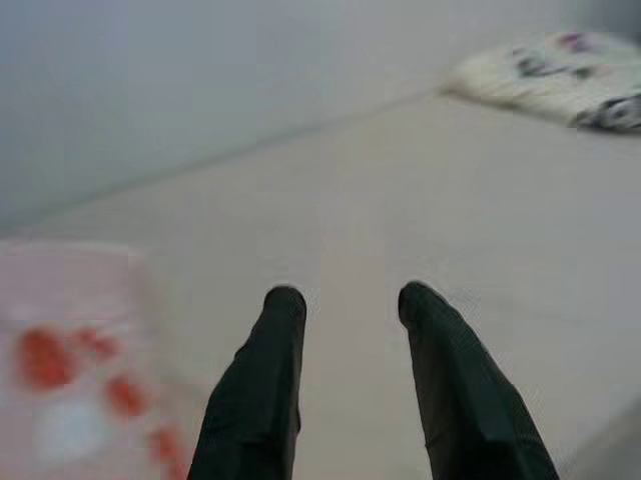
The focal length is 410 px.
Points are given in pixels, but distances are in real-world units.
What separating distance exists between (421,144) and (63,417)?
80.3 centimetres

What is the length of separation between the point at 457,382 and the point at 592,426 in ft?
1.507

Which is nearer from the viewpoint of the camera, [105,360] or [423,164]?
[105,360]

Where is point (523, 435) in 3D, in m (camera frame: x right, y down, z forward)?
(0.031, 0.030, 0.063)

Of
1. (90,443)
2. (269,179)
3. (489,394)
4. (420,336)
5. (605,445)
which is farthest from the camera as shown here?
(269,179)

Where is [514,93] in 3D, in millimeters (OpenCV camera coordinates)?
(475, -367, 1020)

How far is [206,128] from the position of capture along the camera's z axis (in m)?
0.887

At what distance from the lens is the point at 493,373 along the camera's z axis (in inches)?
2.82

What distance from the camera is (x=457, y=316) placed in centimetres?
8.9

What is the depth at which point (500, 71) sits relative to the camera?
3.579ft

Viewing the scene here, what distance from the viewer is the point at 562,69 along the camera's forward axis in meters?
1.104

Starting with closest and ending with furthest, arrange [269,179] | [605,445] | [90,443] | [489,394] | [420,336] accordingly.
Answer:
[489,394] < [420,336] < [90,443] < [605,445] < [269,179]

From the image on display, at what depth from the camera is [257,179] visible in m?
0.849

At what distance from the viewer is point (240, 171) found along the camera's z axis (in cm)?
87.9

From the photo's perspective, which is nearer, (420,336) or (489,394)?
(489,394)

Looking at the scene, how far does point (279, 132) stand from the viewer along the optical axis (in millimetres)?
975

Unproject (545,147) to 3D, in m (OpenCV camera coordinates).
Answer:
(0.470, -0.197, 0.869)

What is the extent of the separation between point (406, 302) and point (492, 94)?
1112mm

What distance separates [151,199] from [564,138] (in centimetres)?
89.0

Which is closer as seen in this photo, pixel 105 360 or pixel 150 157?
pixel 105 360

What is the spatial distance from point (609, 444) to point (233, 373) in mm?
488

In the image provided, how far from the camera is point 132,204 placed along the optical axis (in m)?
0.821
